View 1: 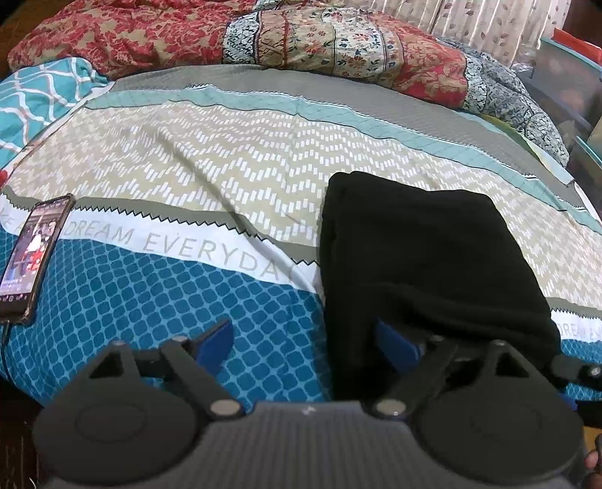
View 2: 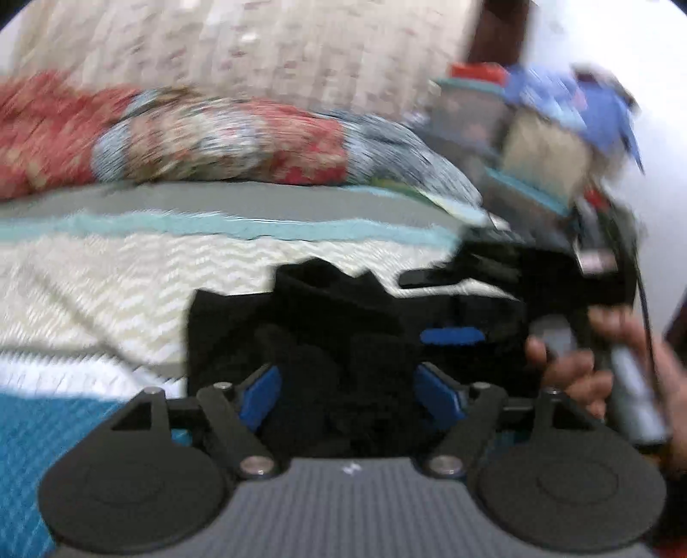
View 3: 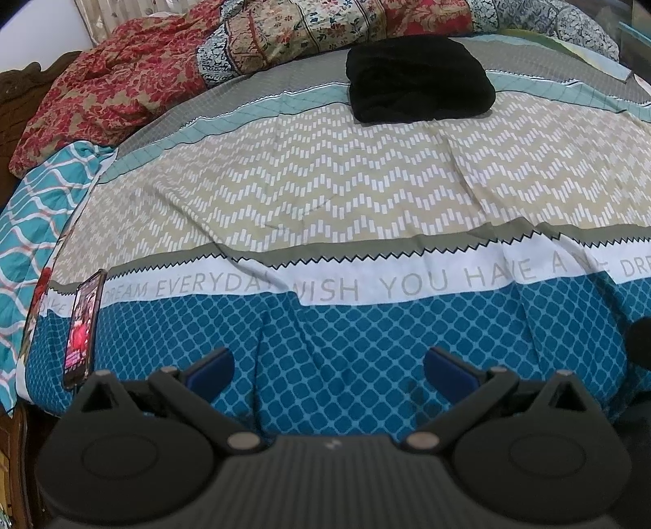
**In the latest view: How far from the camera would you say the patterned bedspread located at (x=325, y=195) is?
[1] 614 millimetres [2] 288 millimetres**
[2] 288 millimetres

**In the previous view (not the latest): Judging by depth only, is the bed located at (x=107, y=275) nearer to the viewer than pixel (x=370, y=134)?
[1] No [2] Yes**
[2] Yes

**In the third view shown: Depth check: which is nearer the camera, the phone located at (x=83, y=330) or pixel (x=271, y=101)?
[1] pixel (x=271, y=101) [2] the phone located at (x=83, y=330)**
[2] the phone located at (x=83, y=330)

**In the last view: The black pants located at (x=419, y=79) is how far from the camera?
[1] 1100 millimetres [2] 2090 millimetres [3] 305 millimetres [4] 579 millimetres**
[3] 305 millimetres

